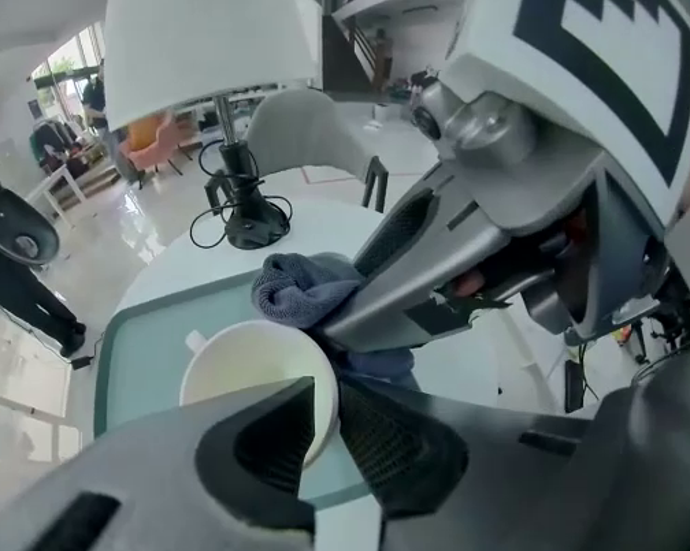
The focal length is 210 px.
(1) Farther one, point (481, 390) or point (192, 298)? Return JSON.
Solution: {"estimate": "point (192, 298)"}
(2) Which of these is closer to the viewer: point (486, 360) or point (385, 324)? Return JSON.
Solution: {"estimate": "point (385, 324)"}
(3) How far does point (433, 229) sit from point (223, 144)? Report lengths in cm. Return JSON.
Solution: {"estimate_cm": 24.9}
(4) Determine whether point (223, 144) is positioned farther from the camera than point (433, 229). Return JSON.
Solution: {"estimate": true}
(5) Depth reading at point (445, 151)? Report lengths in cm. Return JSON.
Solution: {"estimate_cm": 8.3}
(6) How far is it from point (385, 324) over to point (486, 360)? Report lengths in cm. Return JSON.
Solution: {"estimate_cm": 19.0}
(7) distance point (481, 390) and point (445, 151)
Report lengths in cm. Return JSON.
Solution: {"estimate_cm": 21.3}
